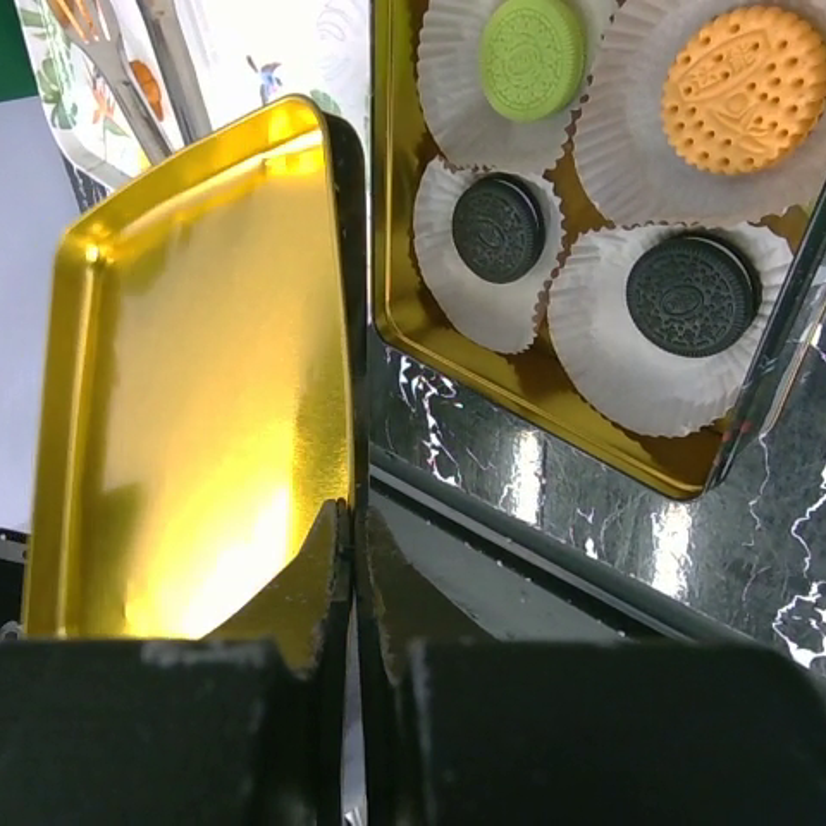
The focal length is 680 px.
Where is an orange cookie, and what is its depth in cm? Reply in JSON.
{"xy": [751, 81], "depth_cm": 19.9}
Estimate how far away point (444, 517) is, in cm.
45.9
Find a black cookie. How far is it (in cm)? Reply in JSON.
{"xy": [498, 224], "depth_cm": 29.3}
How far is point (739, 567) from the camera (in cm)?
30.0
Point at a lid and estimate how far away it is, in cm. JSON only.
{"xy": [200, 439], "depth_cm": 21.0}
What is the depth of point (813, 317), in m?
0.23
